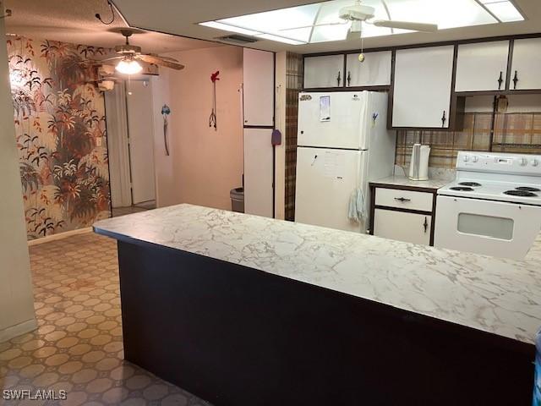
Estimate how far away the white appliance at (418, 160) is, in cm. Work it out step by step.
Endpoints: (420, 143), (417, 180)
Actual size ≈ 34.3 cm
Size in the image = √((420 − 417)² + (180 − 143)²) = 37 px
Focal length ≈ 440 px
Depth = focal length × actual size / size in the image = 440 × 34.3 / 37 = 407.9 cm
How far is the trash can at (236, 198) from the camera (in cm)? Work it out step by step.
Endpoints: (237, 187), (237, 212)
Actual size ≈ 29.5 cm
Size in the image = 212 − 187 = 25 px
Depth = focal length × actual size / size in the image = 440 × 29.5 / 25 = 519.2 cm
